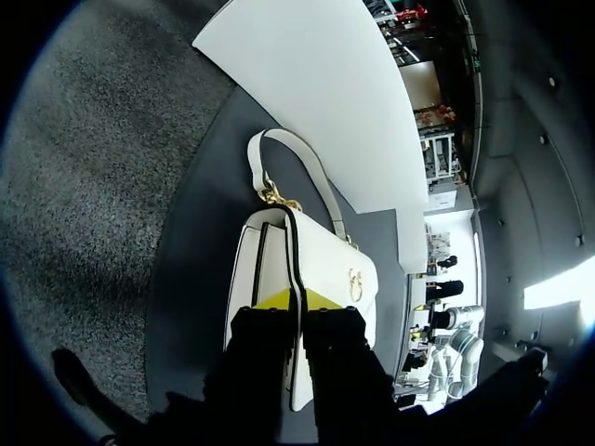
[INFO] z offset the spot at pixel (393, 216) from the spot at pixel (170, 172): 727 mm
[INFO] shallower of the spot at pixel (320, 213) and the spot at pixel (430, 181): the spot at pixel (320, 213)
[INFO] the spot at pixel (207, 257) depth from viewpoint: 127 mm
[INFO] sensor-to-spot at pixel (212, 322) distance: 119 mm
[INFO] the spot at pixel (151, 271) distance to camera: 92 mm
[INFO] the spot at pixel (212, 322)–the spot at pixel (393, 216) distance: 885 mm
